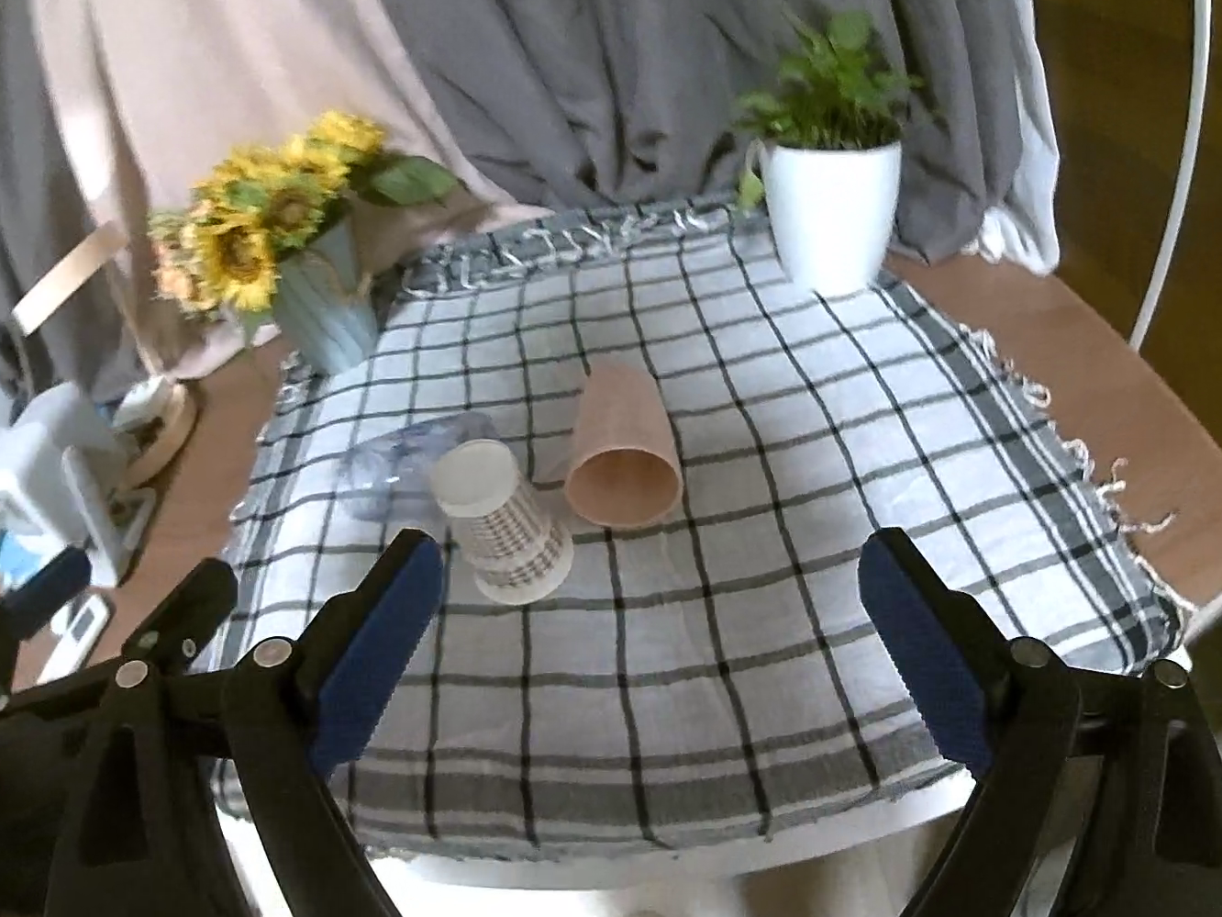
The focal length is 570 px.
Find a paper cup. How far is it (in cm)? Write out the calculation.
Pixel: (623, 478)
Opposite edges: (617, 528), (641, 369)
Span in the image = √((641 - 617)² + (528 - 369)²) = 161 px
Real span ≈ 11.6 cm
Distance from the camera = focal length · real span / span in the image = 570 · 11.6 / 161 = 41.1 cm
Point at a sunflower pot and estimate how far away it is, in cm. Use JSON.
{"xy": [322, 300], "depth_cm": 51.9}
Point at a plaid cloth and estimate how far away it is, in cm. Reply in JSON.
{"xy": [705, 686], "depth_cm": 28.2}
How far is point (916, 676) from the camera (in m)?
0.08
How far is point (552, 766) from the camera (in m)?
0.25
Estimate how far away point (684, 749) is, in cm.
25.4
